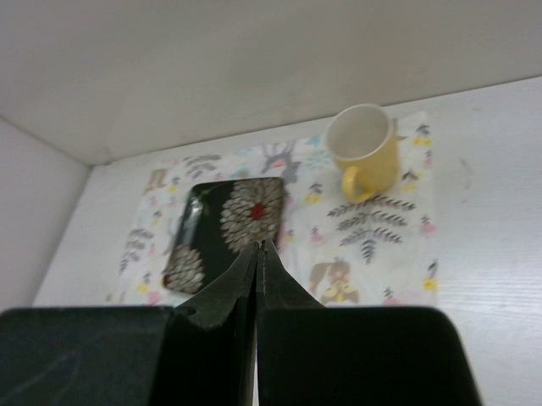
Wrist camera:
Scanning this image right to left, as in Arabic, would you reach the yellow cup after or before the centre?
before
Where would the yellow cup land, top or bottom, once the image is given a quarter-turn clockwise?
bottom
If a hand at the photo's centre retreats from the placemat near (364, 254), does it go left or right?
left
